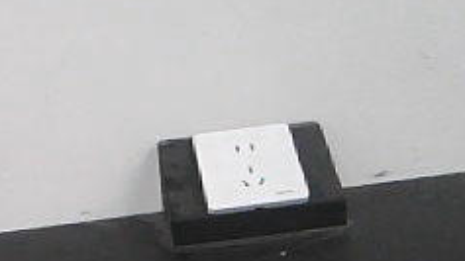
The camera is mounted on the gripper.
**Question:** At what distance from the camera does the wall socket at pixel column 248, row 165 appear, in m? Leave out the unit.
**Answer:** 0.829

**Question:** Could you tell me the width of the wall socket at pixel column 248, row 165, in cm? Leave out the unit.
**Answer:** 8.5

